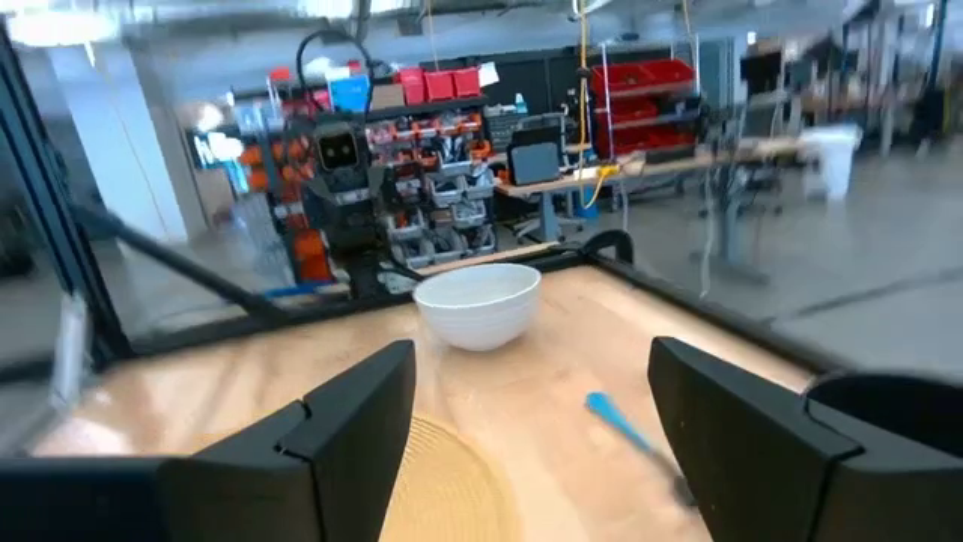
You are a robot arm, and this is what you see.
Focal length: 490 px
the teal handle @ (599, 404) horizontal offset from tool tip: 89 mm right
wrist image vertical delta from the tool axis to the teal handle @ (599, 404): 198 mm down
